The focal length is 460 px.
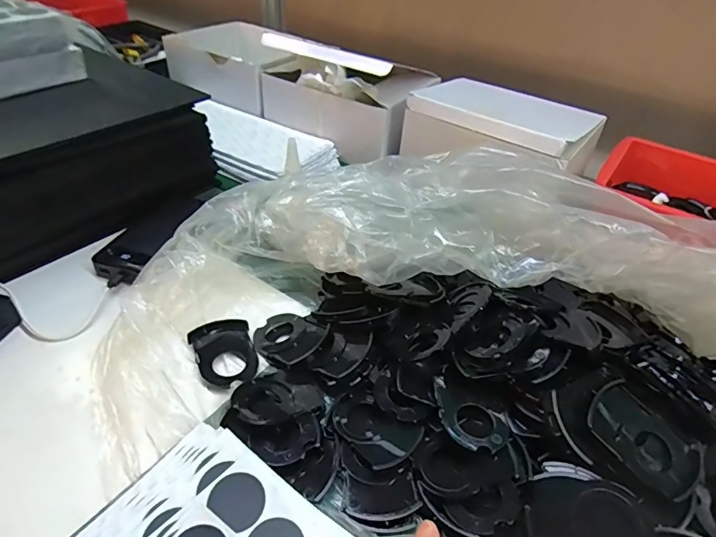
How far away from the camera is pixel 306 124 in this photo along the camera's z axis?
2.510 ft

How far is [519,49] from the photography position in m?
1.480

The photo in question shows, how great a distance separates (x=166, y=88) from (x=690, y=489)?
0.719 m

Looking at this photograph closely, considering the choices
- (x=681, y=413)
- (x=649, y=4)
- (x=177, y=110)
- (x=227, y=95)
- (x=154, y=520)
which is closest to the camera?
(x=154, y=520)

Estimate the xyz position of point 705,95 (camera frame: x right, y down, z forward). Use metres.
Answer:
(1.024, -0.510, 1.350)

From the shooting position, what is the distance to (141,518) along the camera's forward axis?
0.319 meters

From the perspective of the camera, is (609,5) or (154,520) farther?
(609,5)

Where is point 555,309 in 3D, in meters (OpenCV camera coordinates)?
(0.188, 0.040, 0.437)

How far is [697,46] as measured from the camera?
130.9cm

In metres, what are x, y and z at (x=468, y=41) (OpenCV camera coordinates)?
(0.358, -0.735, 1.484)

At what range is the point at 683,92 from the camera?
4.510ft

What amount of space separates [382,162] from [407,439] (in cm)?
28.0

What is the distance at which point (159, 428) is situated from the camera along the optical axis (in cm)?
37.2

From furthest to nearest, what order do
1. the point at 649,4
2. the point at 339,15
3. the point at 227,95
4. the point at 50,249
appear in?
the point at 339,15
the point at 649,4
the point at 227,95
the point at 50,249

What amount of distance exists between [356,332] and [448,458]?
0.490 feet

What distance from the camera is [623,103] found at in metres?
1.469

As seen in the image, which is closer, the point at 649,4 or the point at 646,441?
the point at 646,441

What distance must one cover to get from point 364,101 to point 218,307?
0.404 m

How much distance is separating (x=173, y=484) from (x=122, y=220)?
1.172 feet

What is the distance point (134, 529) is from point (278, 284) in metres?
0.263

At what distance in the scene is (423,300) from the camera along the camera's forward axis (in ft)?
1.473

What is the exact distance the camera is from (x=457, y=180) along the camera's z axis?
51.2 centimetres

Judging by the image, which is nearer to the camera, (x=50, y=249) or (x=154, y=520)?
(x=154, y=520)
